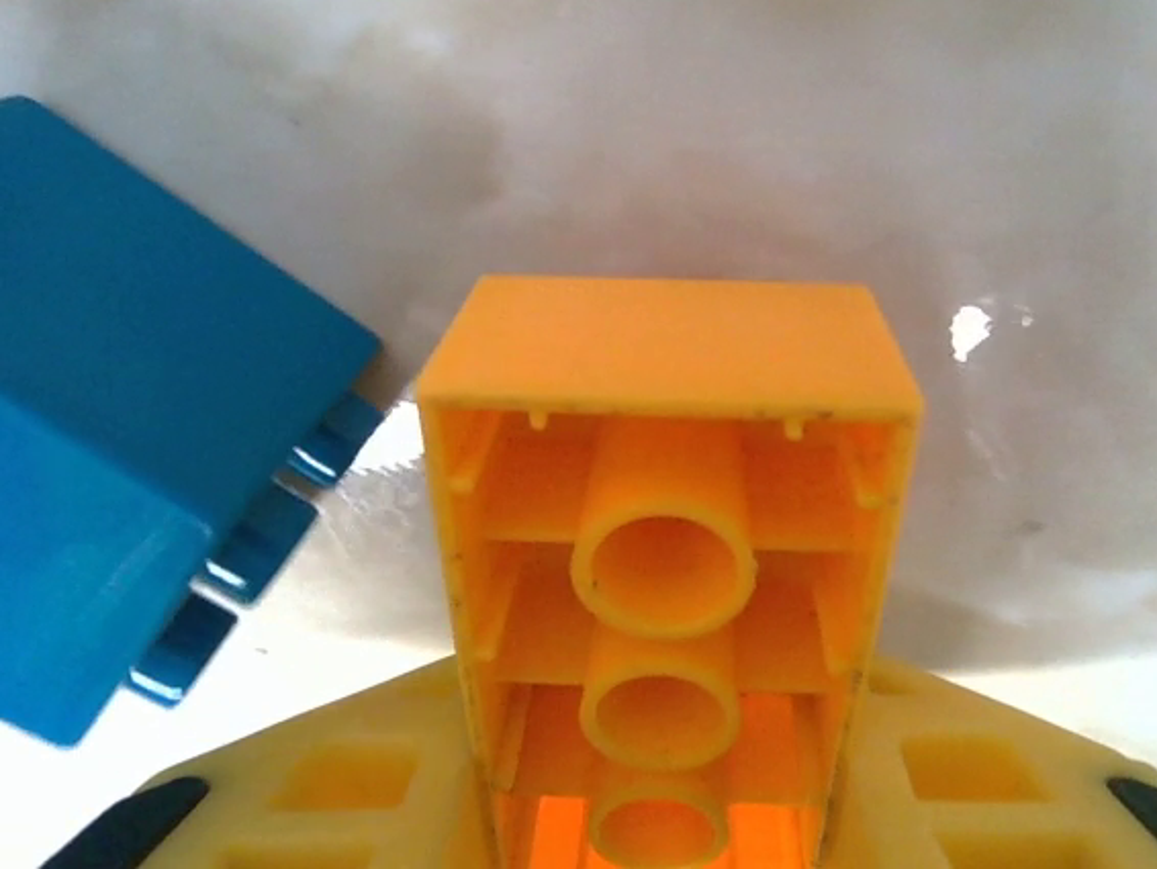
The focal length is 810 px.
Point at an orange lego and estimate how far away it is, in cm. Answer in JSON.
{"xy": [669, 461], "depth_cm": 5.3}
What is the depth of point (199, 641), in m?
0.068
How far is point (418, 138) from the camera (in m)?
0.073
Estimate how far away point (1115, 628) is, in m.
0.092
